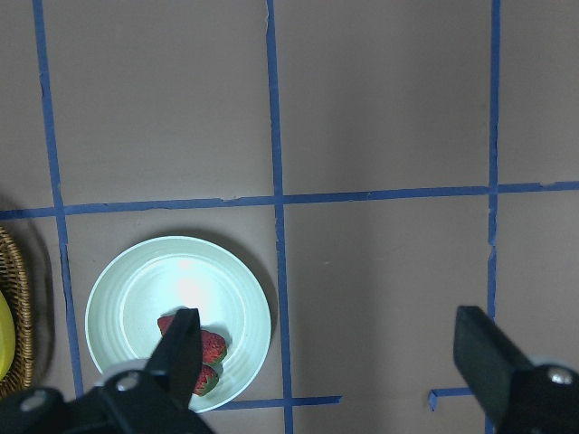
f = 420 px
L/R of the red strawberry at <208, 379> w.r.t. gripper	Left
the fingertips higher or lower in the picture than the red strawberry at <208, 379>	Higher
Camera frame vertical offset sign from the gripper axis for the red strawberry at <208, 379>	Down
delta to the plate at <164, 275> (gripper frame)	Left 16.3 cm, down 8.8 cm, forward 28.7 cm
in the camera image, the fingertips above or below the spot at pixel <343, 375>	Above
